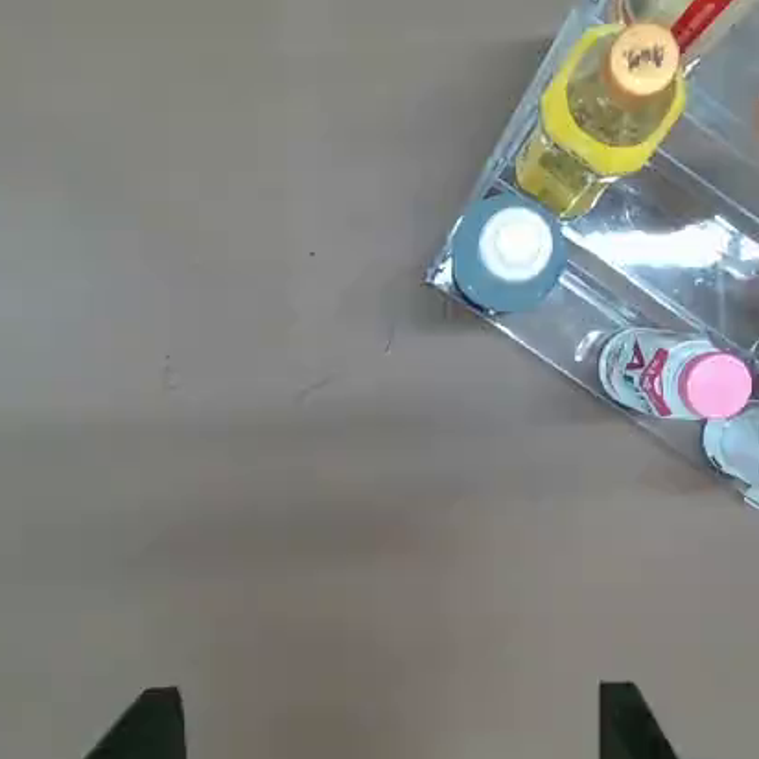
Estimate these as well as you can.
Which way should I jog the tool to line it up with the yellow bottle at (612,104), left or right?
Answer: right
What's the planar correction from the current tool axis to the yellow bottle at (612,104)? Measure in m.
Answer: right: 0.084 m and up: 0.182 m
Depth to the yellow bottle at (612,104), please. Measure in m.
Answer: 0.308 m
